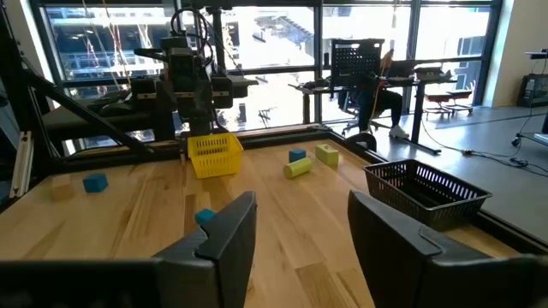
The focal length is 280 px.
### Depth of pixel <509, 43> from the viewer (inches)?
164.0 in

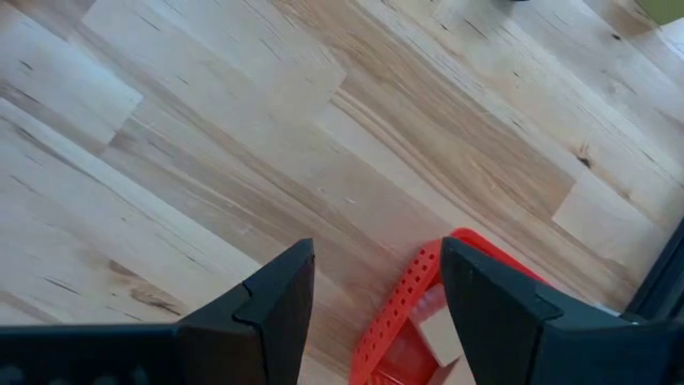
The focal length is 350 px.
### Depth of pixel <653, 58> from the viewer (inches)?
9.7 in

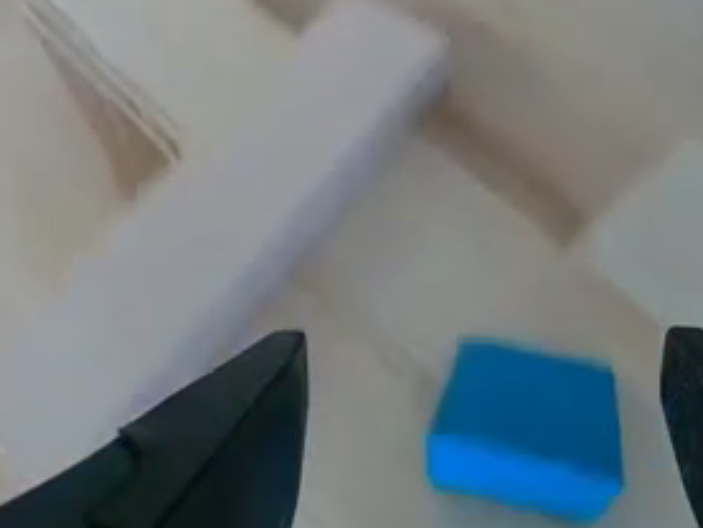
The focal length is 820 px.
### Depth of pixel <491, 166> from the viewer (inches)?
7.3 in

